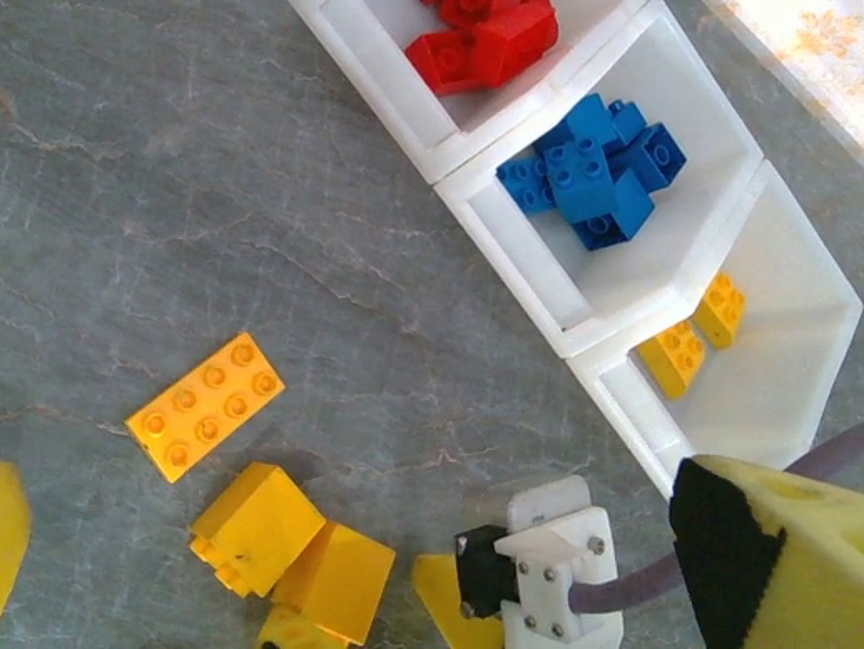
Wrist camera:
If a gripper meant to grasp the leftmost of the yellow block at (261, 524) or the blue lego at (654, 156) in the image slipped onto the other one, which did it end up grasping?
the blue lego
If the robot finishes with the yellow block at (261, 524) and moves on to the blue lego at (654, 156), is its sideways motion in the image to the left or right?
right
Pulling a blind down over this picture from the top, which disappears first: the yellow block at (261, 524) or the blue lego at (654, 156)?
the blue lego
